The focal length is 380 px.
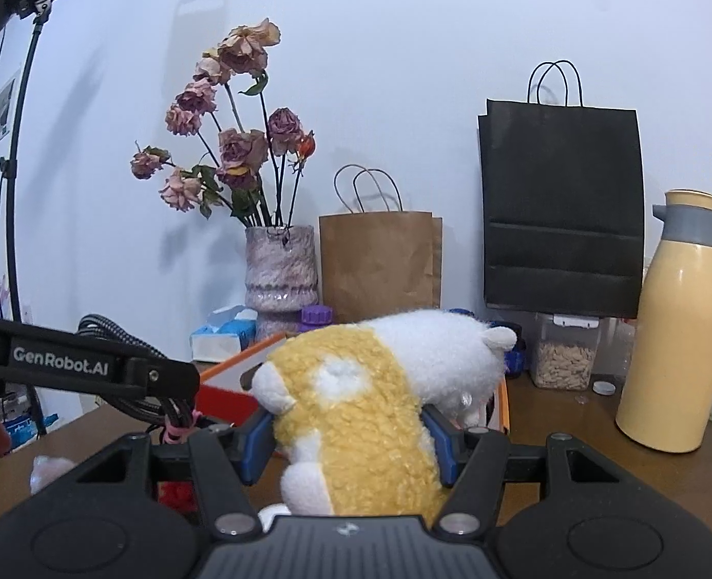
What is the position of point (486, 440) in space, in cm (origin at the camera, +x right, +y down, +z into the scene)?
(3.4, 3.8, 8.9)

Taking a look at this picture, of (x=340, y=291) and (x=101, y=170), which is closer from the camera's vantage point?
(x=340, y=291)

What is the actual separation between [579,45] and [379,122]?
43.2 centimetres

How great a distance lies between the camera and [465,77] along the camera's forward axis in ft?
1.975

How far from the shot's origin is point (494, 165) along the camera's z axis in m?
0.524

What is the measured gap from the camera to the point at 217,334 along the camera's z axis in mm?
639

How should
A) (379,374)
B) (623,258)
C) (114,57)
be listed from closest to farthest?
(379,374)
(623,258)
(114,57)

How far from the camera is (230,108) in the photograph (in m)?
0.741

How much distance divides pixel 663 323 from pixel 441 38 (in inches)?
23.93

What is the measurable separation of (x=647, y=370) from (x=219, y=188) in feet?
2.409

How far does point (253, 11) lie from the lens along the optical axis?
2.285 feet

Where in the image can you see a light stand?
[11, 171]

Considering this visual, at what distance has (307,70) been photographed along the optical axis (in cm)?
68.6

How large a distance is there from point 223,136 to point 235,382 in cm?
36.0

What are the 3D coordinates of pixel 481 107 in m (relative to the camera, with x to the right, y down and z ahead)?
(0.223, -0.329, 0.604)

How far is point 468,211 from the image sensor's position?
0.643 metres

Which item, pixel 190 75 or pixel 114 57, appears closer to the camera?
pixel 190 75

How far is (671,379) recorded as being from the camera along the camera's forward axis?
31.7cm
